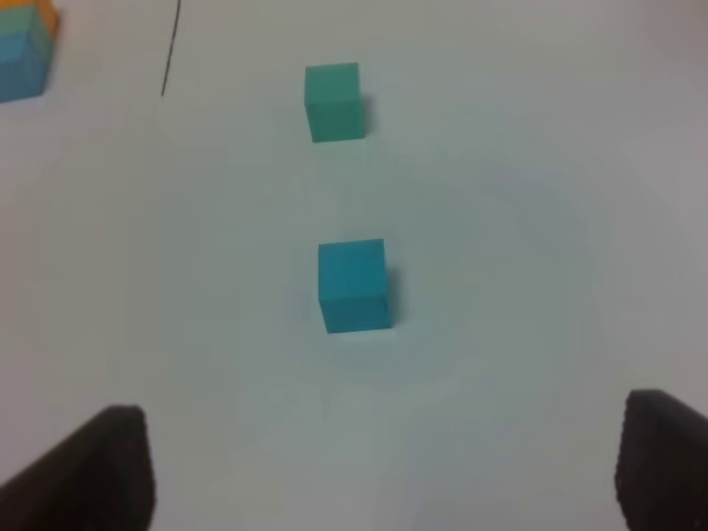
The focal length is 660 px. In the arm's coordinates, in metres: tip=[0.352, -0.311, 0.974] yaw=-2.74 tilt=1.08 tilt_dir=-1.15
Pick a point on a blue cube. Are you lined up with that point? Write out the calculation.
Blue cube: pixel (352, 285)
Going straight down, the gripper lands: below the image
Error right in the image ≈ -0.010 m
Error up in the image ≈ 0.181 m
Image right, in the arm's axes = (cos(yaw), sin(yaw)) = (cos(-2.74), sin(-2.74)) = (-0.920, -0.391)
Image up, in the arm's axes = (-sin(yaw), cos(yaw)) = (0.391, -0.920)
Move = error right × image right + error up × image up = -0.010 × (-0.920, -0.391) + 0.181 × (0.391, -0.920) = (0.080, -0.163) m
Goal = tip + move = (0.352, -0.311) + (0.080, -0.163) = (0.432, -0.474) m
Length of the move = √(0.080² + (-0.163)²) = 0.182 m
Lined up (within 0.02 m)? 0.182 ≥ 0.02, so no
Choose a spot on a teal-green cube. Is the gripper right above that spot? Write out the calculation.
Teal-green cube: pixel (333, 102)
Going straight down, the gripper lands: below the image
Error right in the image ≈ -0.022 m
Error up in the image ≈ 0.346 m
Image right, in the arm's axes = (cos(yaw), sin(yaw)) = (cos(-2.74), sin(-2.74)) = (-0.920, -0.391)
Image up, in the arm's axes = (-sin(yaw), cos(yaw)) = (0.391, -0.920)
Move = error right × image right + error up × image up = -0.022 × (-0.920, -0.391) + 0.346 × (0.391, -0.920) = (0.156, -0.310) m
Goal = tip + move = (0.352, -0.311) + (0.156, -0.310) = (0.508, -0.621) m
Length of the move = √(0.156² + (-0.310)²) = 0.347 m
Lined up (within 0.02 m)? 0.347 ≥ 0.02, so no
